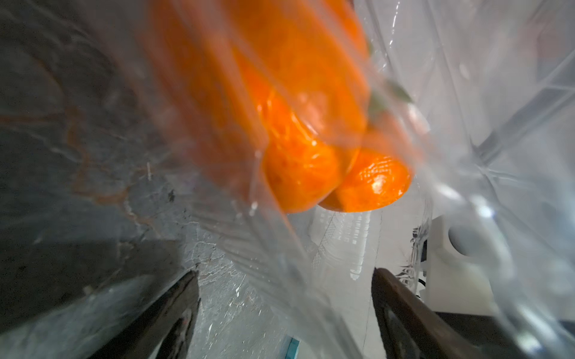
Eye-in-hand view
What's the depth of pixel (x=391, y=292) in this frame? Report lengths in millimeters. Tell me briefly. Depth: 79 millimetres.
Pixel (x=485, y=120) and pixel (x=192, y=218): which is further from the camera? Tell me briefly. Looks like pixel (x=485, y=120).
What is the distance between pixel (x=451, y=77) and pixel (x=514, y=106), measured point to point? Report lengths in millimeters. Tell me briefly. Roughly 161 millimetres in a straight line.
What depth would a depth sensor at the camera report for pixel (x=422, y=333)? Report lengths in millimeters. Tell me briefly. About 63 millimetres from the camera.
Which sits in front relative to the camera, pixel (x=495, y=13) or pixel (x=514, y=106)? Tell me briefly. Should be pixel (x=495, y=13).
Estimate depth: pixel (x=451, y=77). Report lengths in millimeters. Answer in a sentence. It's roughly 432 millimetres from the lens.
What's the spatial distance between pixel (x=485, y=120) and pixel (x=495, y=13)? Report lengths in millimeters. Tell me briefly. About 266 millimetres apart.
